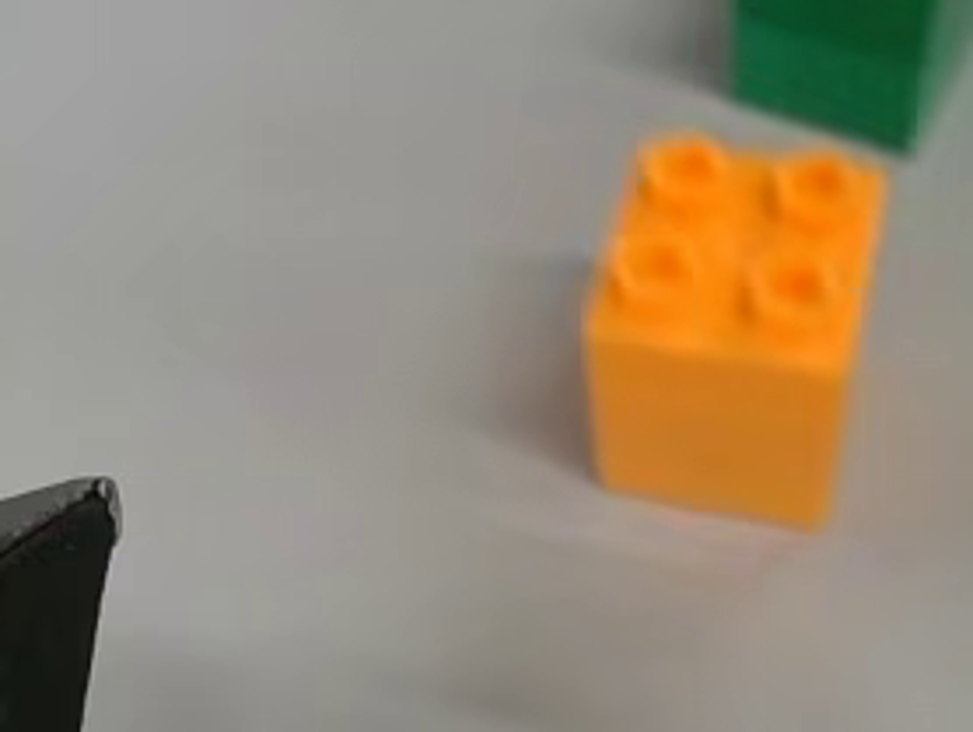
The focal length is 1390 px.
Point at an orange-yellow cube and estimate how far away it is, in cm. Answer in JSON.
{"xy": [729, 295], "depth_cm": 15.5}
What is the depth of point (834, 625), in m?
0.166
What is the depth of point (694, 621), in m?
0.168
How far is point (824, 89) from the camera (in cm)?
20.0
